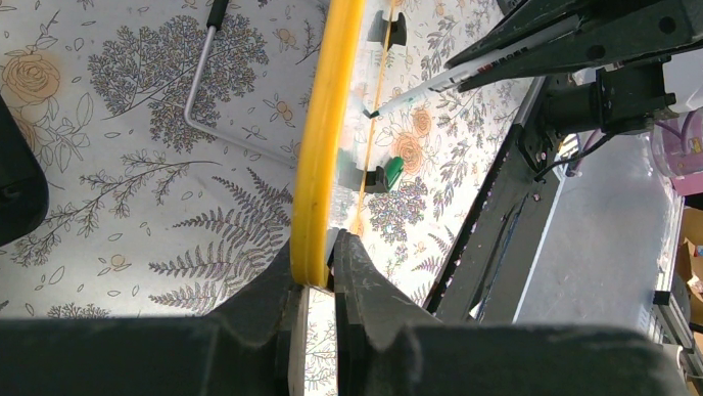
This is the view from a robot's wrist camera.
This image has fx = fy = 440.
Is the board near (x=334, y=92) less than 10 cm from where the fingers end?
yes
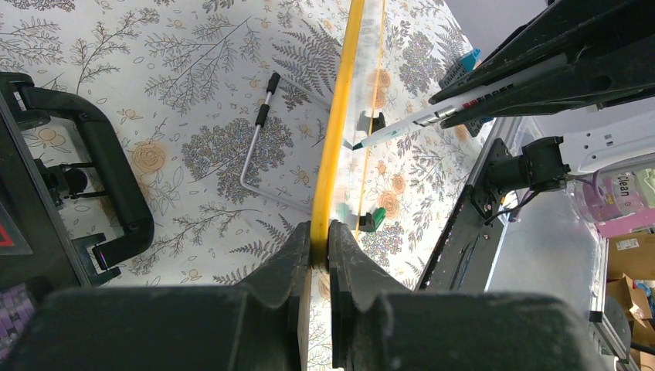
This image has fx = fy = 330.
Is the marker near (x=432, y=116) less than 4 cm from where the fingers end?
no
